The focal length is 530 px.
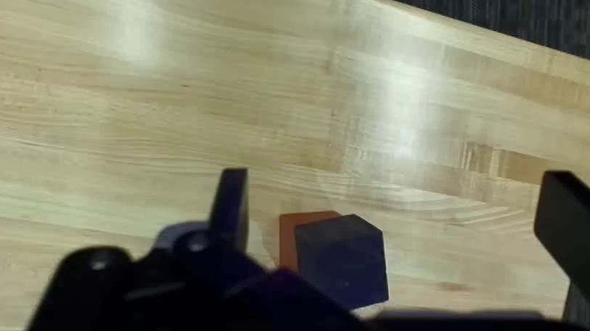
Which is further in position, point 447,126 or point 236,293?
point 447,126

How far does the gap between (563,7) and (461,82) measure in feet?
4.612

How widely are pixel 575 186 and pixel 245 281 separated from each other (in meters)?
0.098

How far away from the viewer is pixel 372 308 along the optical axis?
473 mm

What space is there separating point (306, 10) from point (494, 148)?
0.711 feet

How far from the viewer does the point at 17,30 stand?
377 millimetres

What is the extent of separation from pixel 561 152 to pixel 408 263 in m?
0.186

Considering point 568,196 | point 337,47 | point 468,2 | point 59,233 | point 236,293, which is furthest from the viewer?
point 468,2

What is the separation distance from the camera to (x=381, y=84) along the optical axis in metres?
0.455

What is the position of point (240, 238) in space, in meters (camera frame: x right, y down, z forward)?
(-0.013, 0.018, 0.131)

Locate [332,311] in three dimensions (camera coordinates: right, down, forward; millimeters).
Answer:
(6, 24, 88)

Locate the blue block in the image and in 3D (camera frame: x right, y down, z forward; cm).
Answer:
(343, 261), at (3.3, 6.5, 36.2)

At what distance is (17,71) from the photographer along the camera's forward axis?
381 mm

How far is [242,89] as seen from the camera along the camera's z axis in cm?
42.5

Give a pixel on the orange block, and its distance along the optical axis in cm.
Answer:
[288, 239], 42.7 cm

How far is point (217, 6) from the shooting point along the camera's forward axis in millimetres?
411

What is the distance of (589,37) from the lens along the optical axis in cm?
166.7

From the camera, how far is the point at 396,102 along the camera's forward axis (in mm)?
461

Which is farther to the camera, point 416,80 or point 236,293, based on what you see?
point 416,80
